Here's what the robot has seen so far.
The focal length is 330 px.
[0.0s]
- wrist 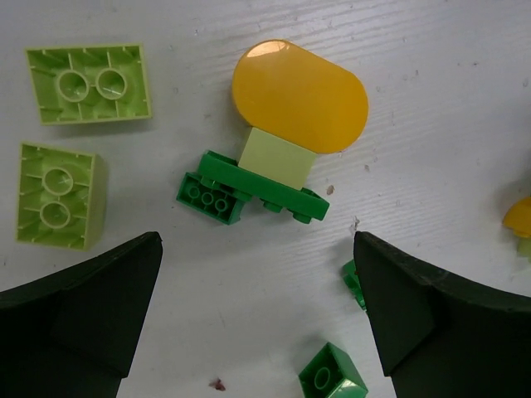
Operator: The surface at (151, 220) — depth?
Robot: The depth of the surface at (151, 220) is 6.9 inches.
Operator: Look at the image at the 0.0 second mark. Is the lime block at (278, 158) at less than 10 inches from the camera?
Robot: Yes.
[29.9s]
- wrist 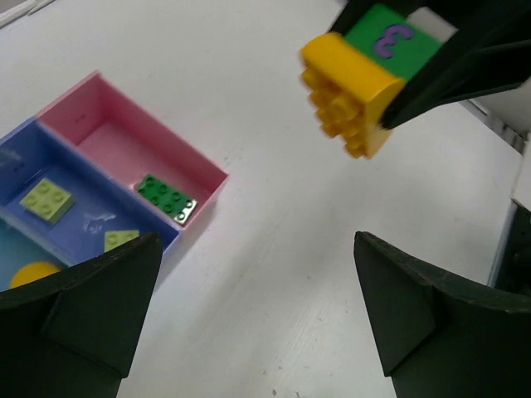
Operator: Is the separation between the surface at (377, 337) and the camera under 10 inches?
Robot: Yes.
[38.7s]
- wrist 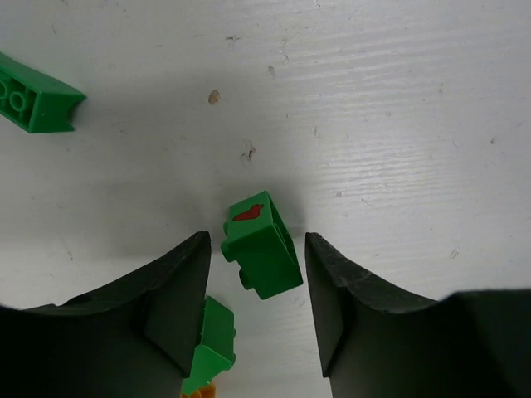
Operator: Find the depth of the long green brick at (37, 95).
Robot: In camera coordinates, the long green brick at (37, 95) has a depth of 4.2 inches.
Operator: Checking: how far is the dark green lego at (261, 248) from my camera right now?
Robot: From where the picture was taken, the dark green lego at (261, 248) is about 4.8 inches away.
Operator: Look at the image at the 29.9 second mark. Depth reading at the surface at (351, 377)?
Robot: Looking through the camera, the surface at (351, 377) is about 14.6 inches away.
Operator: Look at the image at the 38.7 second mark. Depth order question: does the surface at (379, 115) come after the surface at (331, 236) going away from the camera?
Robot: No.
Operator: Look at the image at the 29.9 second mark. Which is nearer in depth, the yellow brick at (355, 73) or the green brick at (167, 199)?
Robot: Between the yellow brick at (355, 73) and the green brick at (167, 199), the one closer to the camera is the yellow brick.
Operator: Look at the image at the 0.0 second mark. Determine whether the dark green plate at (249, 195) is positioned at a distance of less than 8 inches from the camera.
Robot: Yes.
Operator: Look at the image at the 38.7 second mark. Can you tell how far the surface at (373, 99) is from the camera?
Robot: Looking through the camera, the surface at (373, 99) is about 5.2 inches away.
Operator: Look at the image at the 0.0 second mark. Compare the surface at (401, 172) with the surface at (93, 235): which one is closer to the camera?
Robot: The surface at (401, 172) and the surface at (93, 235) differ in depth, and the closer of them is the surface at (93, 235).
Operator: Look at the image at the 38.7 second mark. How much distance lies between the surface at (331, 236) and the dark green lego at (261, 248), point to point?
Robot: Straight-line distance, the surface at (331, 236) to the dark green lego at (261, 248): 2.0 inches.
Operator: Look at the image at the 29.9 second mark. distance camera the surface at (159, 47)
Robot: The estimated depth of the surface at (159, 47) from the camera is 16.9 inches.
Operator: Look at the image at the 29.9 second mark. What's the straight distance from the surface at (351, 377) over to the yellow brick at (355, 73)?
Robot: Going straight from the surface at (351, 377) to the yellow brick at (355, 73) covers 14.4 inches.
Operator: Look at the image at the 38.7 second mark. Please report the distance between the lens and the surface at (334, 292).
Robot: The camera is separated from the surface at (334, 292) by 3.2 inches.
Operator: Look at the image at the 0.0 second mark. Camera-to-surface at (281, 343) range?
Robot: The z-distance from the camera to the surface at (281, 343) is 8.0 inches.
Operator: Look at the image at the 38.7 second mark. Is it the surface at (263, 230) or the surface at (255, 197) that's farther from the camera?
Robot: Out of the surface at (263, 230) and the surface at (255, 197), the one further from the camera is the surface at (255, 197).
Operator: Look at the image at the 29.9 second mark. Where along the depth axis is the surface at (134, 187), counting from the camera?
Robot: Judging by eye, the surface at (134, 187) is 14.2 inches from the camera.
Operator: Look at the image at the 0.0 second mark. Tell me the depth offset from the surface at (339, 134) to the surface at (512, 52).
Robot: How much farther the surface at (512, 52) is than the surface at (339, 134) from the camera: 1.3 inches.
